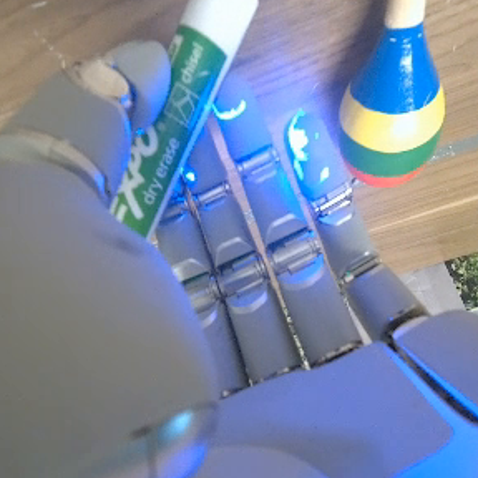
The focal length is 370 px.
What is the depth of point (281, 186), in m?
0.14
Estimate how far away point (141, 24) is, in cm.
16.3
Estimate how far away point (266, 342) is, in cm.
13.1
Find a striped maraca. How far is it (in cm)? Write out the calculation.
Pixel: (392, 90)
Endpoints: (351, 81), (438, 81)
Apparent size = 438 - 351 = 87 px
Real size ~ 4.2 cm
Depth = focal length * real size / apparent size = 370 * 4.2 / 87 = 17.9 cm
